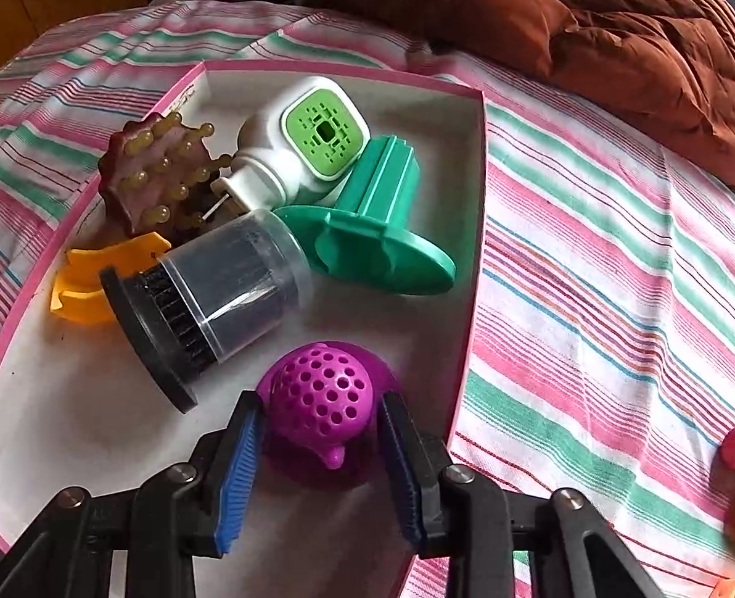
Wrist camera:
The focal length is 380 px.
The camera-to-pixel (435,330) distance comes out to 152 millimeters.
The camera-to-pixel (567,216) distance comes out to 195 millimeters.
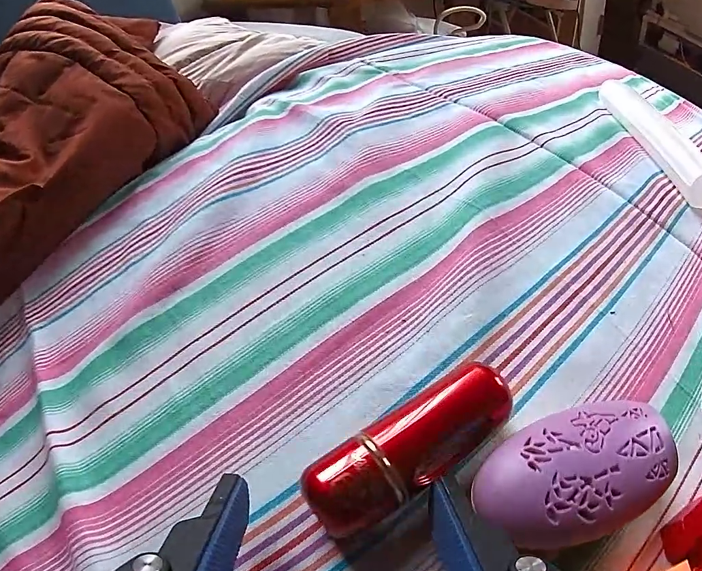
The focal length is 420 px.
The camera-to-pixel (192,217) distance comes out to 221 millimeters.
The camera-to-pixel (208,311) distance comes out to 177 millimeters.
